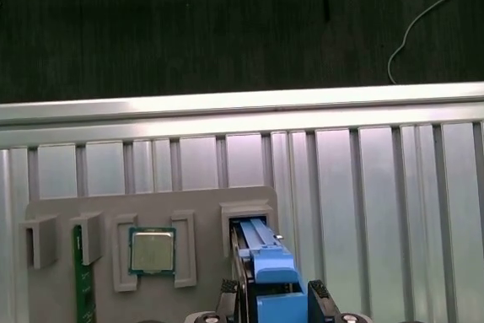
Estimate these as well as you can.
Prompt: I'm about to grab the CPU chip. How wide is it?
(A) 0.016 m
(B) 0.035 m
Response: (B)

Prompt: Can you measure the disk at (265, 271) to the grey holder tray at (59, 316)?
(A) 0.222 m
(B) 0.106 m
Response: (A)

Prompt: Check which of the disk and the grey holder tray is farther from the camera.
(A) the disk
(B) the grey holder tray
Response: (B)

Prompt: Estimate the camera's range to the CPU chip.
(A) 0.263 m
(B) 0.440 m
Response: (A)

